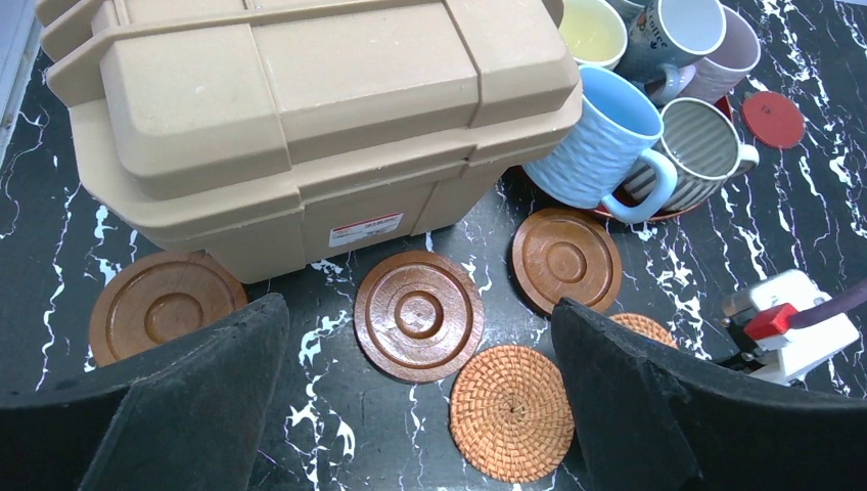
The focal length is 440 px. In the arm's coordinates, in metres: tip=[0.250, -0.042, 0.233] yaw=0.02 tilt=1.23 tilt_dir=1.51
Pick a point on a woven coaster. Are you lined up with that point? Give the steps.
Woven coaster: at (513, 427)
Spot straight below the gripper: (365, 363)
Error right in the picture ≈ 0.120 m
Error up in the picture ≈ -0.049 m
Picture right, in the arm's axes = (cos(yaw), sin(yaw)) = (cos(0.02), sin(0.02)) = (1.000, 0.020)
Picture up, in the arm's axes = (-sin(yaw), cos(yaw)) = (-0.020, 1.000)
Move = error right · picture right + error up · picture up = 0.120 · (1.000, 0.020) + (-0.049) · (-0.020, 1.000) = (0.121, -0.047) m
Goal = tip + move = (0.250, -0.042) + (0.121, -0.047) = (0.371, -0.089) m
Distance to move = √(0.121² + (-0.047)²) = 0.130 m
Lined up (within 0.02 m)? 0.130 ≥ 0.02, so no
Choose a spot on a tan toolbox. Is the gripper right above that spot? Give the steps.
Tan toolbox: at (299, 128)
Spot straight below the gripper: (365, 363)
Error right in the picture ≈ -0.047 m
Error up in the picture ≈ 0.072 m
Picture right, in the arm's axes = (cos(yaw), sin(yaw)) = (cos(0.02), sin(0.02)) = (1.000, 0.020)
Picture up, in the arm's axes = (-sin(yaw), cos(yaw)) = (-0.020, 1.000)
Move = error right · picture right + error up · picture up = -0.047 · (1.000, 0.020) + 0.072 · (-0.020, 1.000) = (-0.048, 0.071) m
Goal = tip + move = (0.250, -0.042) + (-0.048, 0.071) = (0.202, 0.029) m
Distance to move = √((-0.048)² + 0.071²) = 0.086 m
Lined up (within 0.02 m)? 0.086 ≥ 0.02, so no
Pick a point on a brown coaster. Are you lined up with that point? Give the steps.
Brown coaster: at (419, 322)
Spot straight below the gripper: (365, 363)
Error right in the picture ≈ 0.043 m
Error up in the picture ≈ 0.033 m
Picture right, in the arm's axes = (cos(yaw), sin(yaw)) = (cos(0.02), sin(0.02)) = (1.000, 0.020)
Picture up, in the arm's axes = (-sin(yaw), cos(yaw)) = (-0.020, 1.000)
Move = error right · picture right + error up · picture up = 0.043 · (1.000, 0.020) + 0.033 · (-0.020, 1.000) = (0.042, 0.034) m
Goal = tip + move = (0.250, -0.042) + (0.042, 0.034) = (0.292, -0.008) m
Distance to move = √(0.042² + 0.034²) = 0.054 m
Lined up (within 0.02 m)? 0.054 ≥ 0.02, so no
